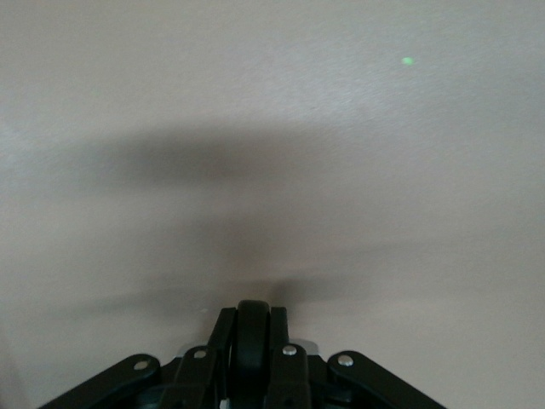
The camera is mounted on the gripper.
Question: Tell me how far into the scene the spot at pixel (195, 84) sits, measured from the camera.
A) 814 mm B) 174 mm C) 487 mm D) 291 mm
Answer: B) 174 mm

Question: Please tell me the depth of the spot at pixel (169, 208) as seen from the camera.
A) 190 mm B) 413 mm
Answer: A) 190 mm

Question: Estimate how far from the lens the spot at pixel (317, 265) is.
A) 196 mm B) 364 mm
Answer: A) 196 mm

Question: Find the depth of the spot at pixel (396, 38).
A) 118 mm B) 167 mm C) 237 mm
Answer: B) 167 mm

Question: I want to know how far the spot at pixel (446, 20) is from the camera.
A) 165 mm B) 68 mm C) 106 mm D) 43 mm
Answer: A) 165 mm

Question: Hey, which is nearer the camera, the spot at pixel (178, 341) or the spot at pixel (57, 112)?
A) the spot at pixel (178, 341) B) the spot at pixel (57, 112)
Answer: B) the spot at pixel (57, 112)

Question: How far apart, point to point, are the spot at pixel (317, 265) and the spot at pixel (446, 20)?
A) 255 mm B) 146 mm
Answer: B) 146 mm

